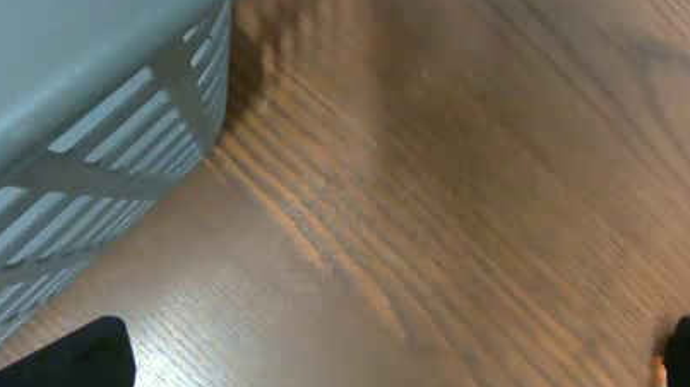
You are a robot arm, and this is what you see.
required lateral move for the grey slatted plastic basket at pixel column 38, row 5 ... left
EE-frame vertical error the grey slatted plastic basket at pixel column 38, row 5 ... up 0.056 m
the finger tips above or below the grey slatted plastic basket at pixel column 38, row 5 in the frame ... below
